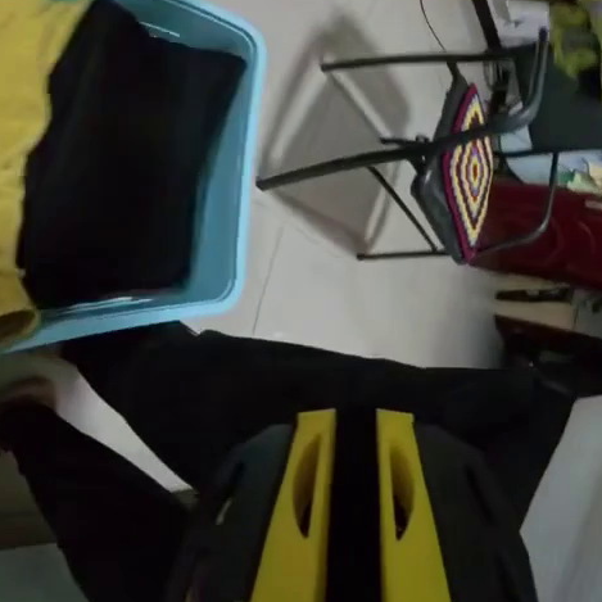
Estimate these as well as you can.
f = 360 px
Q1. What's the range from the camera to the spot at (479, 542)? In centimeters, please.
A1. It's roughly 6 cm from the lens.

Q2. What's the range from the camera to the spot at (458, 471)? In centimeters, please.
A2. It's roughly 8 cm from the lens.

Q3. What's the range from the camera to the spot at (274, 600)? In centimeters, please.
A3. It's roughly 5 cm from the lens.

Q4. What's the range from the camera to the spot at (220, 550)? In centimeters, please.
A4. It's roughly 6 cm from the lens.

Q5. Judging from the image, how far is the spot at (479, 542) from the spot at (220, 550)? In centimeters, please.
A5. Best guess: 6 cm.

